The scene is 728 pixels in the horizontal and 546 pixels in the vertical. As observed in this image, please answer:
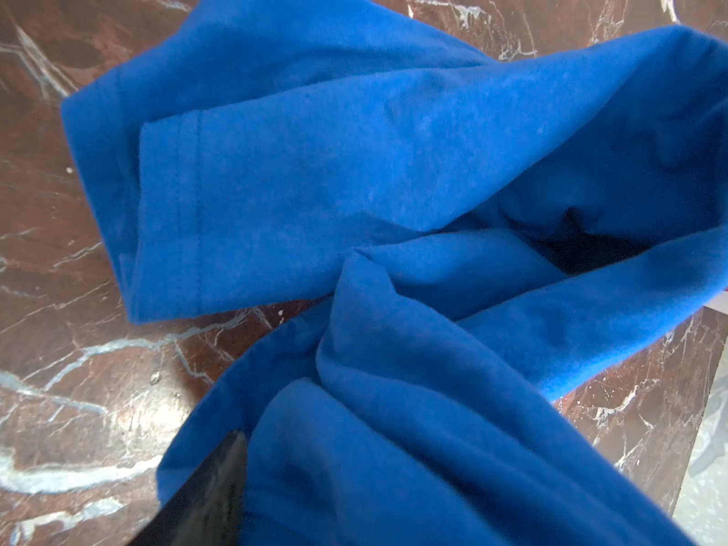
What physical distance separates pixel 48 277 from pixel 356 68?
5.72 inches

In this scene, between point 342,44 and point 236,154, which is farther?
point 342,44

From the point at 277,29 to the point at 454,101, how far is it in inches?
2.90

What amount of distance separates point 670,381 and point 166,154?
60.3 centimetres

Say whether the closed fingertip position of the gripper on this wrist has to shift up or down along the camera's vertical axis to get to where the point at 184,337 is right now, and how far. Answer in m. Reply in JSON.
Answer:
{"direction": "up", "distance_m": 0.023}

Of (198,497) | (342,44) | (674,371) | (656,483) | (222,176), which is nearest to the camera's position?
(198,497)

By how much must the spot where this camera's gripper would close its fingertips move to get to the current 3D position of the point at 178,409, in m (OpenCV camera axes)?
(-0.079, 0.009, 0.042)

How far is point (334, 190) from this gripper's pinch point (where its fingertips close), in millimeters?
83

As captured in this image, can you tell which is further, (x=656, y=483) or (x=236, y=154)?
(x=656, y=483)

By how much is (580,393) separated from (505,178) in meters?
0.278

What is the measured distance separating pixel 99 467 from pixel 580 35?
0.379m

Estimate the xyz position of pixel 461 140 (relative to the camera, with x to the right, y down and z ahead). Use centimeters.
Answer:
(3.9, -5.0, 12.7)

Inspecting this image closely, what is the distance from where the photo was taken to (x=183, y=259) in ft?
0.334

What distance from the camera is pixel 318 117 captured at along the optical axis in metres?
0.110

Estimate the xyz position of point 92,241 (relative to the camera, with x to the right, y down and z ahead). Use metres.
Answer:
(-0.106, -0.011, 0.111)

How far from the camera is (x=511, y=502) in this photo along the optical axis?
0.065 metres

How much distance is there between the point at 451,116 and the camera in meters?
0.123

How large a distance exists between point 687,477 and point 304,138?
777 mm

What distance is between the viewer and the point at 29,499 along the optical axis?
0.372 feet

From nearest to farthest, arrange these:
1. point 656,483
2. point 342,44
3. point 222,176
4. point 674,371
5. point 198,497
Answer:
point 198,497
point 222,176
point 342,44
point 674,371
point 656,483

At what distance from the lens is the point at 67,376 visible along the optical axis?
114 mm

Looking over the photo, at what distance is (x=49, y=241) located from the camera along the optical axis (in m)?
0.105

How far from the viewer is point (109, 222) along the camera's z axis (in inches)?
4.23

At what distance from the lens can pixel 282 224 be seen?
11.3 cm

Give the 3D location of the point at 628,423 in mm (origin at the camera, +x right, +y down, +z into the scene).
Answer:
(313, 168, 391)

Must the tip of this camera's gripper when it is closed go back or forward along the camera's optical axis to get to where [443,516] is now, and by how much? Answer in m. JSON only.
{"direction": "back", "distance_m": 0.030}

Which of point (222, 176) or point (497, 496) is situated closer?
point (497, 496)
